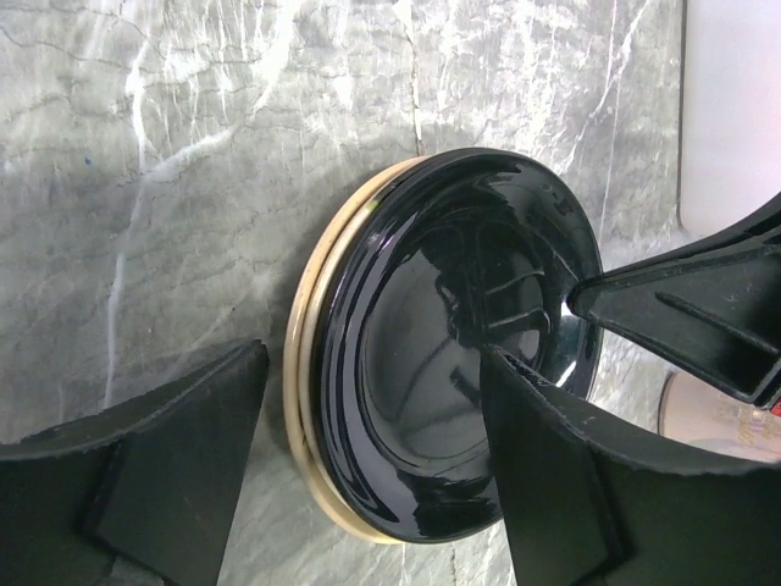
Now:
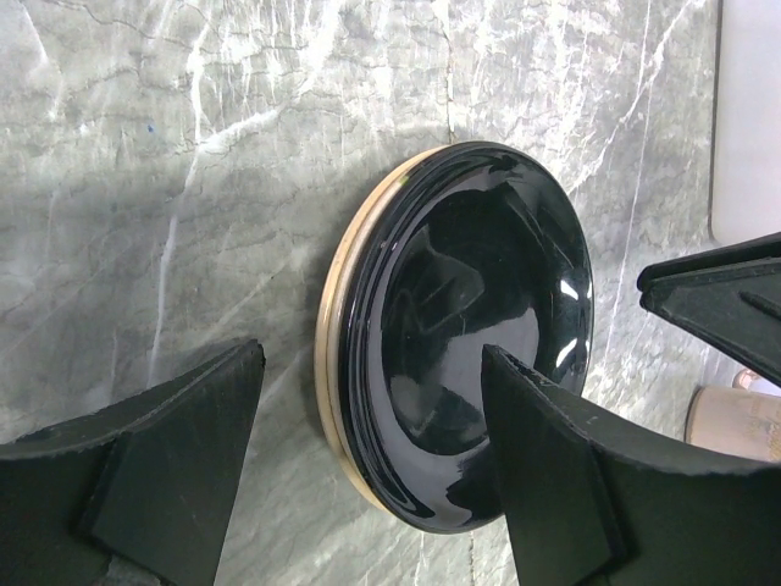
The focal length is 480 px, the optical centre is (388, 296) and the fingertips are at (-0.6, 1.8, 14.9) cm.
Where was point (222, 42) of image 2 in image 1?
[165, 59]
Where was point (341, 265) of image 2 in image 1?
[310, 288]
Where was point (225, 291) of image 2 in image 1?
[182, 328]
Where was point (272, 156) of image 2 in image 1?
[227, 180]
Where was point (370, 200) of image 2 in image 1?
[338, 220]
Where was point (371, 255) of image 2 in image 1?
[347, 277]
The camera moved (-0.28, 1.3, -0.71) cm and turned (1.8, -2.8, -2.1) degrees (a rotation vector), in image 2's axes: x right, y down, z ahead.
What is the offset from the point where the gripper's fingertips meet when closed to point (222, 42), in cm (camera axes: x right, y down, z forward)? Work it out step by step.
In image 1: (165, 59)
Lens distortion: small
Corrected for the turn = (165, 59) rotated by (-1.8, 2.8, 2.1) degrees = (204, 75)
Shift in y = 75 - 42 = 33 px
Pixels from centre = 75 - 296 = -221 px
Depth = (focal length * move down - pixels from centre * move ahead) / shift = (480 * 1.3 - (-221) * (-0.71)) / 33 = (624 - 156.91) / 33 = 467.09 / 33 = 14.2 cm
Right of the camera = (x - centre x) * depth / focal length = (222 - 388) * 14.2 / 480 = -4.9 cm
Down from the camera = (y - centre y) * depth / focal length = (42 - 296) * 14.2 / 480 = -7.5 cm
Offset = (right, down, depth) - fingertips = (-4.9, -7.5, 14.2) - (-0.6, 1.8, 14.9) = (-4.3, -9.3, -0.7) cm
Would the fingertips close on that exact spot? no
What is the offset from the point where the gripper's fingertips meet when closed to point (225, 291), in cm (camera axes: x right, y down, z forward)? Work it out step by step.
In image 1: (182, 328)
Lens distortion: small
Corrected for the turn = (182, 328) rotated by (-1.8, 2.8, 2.1) degrees = (208, 335)
Shift in y = 335 - 291 = 44 px
Pixels from centre = 335 - 296 = 39 px
Depth = (focal length * move down - pixels from centre * move ahead) / shift = (480 * 1.3 - 39 * (-0.71)) / 44 = (624 - (-27.69)) / 44 = 651.69 / 44 = 14.8 cm
Right of the camera = (x - centre x) * depth / focal length = (225 - 388) * 14.8 / 480 = -5.0 cm
Down from the camera = (y - centre y) * depth / focal length = (291 - 296) * 14.8 / 480 = -0.2 cm
Offset = (right, down, depth) - fingertips = (-5.0, -0.2, 14.8) - (-0.6, 1.8, 14.9) = (-4.4, -2.0, -0.1) cm
Would the fingertips close on that exact spot? maybe
